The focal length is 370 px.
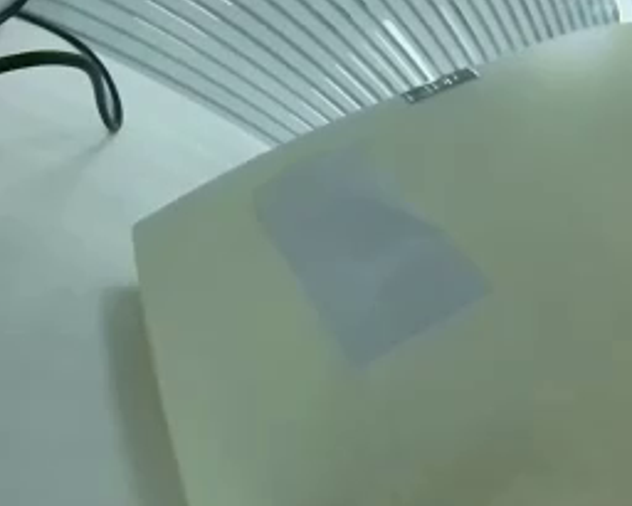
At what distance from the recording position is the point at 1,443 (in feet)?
0.319

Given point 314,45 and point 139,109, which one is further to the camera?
point 314,45

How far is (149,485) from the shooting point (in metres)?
0.126

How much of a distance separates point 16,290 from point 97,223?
0.238 ft

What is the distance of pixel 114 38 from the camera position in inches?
14.45

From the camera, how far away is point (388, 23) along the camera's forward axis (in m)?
0.467

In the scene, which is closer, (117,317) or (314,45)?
(117,317)

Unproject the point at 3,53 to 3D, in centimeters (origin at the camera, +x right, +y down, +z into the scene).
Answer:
(-24.5, -17.7, 24.4)

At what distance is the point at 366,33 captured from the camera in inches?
18.43

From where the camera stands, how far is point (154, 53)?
39.6 centimetres

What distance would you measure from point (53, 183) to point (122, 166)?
0.211 ft

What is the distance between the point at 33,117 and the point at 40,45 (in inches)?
5.01

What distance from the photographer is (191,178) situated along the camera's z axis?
31.7 cm

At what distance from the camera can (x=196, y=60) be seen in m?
0.422

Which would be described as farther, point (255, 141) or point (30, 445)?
point (255, 141)

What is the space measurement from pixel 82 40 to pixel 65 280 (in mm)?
332

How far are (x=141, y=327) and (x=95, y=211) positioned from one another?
0.084 meters

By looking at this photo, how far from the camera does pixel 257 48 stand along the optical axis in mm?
439

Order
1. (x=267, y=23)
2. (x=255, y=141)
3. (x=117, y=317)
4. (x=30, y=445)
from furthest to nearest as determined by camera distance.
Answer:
(x=255, y=141), (x=267, y=23), (x=117, y=317), (x=30, y=445)

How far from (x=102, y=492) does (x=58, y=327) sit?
78mm

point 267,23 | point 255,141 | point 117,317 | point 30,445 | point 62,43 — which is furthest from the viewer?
point 255,141

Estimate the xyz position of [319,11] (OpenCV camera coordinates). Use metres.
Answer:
(0.006, -0.292, 0.432)

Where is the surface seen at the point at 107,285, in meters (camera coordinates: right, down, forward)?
(-0.111, 0.013, 0.183)
